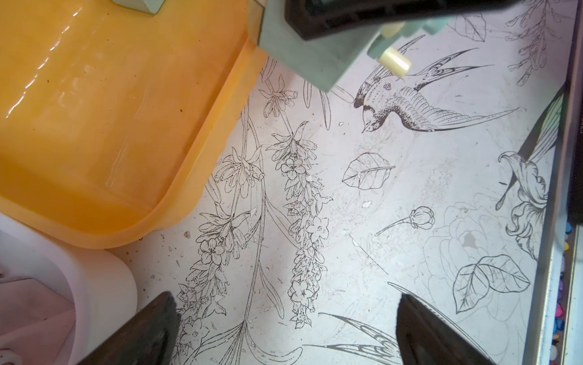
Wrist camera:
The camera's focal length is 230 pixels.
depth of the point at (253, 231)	20.1cm
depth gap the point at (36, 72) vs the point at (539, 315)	3.2cm
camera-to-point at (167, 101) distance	21.9cm
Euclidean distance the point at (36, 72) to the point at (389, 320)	39.8cm
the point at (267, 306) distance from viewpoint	18.9cm
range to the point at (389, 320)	18.7cm
